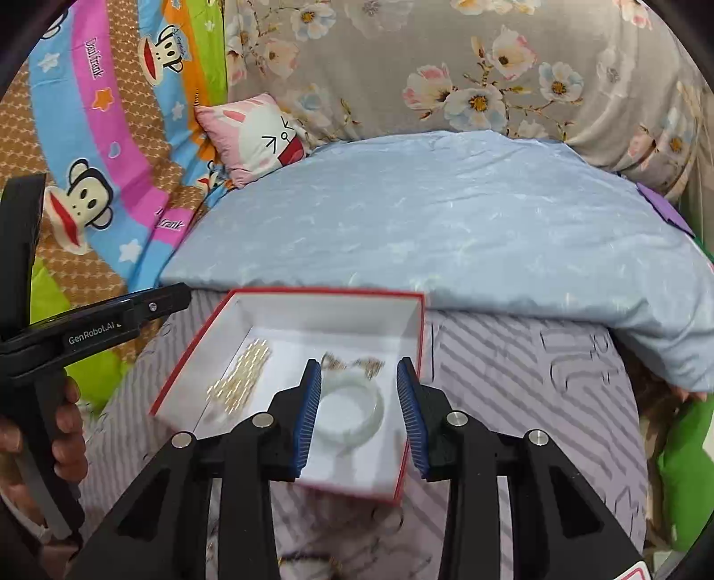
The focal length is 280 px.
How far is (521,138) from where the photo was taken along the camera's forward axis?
28.96 inches

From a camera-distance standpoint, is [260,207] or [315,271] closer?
[315,271]

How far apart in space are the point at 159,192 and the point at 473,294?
2.436ft

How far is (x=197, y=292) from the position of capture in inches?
17.24

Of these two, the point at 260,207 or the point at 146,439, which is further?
the point at 260,207

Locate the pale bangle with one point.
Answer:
(353, 413)

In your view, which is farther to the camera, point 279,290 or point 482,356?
point 279,290

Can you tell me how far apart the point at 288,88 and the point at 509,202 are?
90.6cm

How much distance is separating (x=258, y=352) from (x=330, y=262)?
0.505 feet

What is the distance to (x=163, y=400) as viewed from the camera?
0.673 ft

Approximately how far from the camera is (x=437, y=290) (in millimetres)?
300

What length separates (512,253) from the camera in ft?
1.069

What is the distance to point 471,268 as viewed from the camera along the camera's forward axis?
0.315 meters

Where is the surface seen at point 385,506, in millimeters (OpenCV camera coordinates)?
(21, 158, 169)

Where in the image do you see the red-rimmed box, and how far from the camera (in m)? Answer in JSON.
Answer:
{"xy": [286, 292], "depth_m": 0.294}

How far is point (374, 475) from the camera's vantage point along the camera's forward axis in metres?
0.192

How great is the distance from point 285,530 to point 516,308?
31.4 centimetres

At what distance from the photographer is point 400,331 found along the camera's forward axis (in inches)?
11.44

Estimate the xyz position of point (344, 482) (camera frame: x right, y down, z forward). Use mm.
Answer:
(-12, 149, 190)
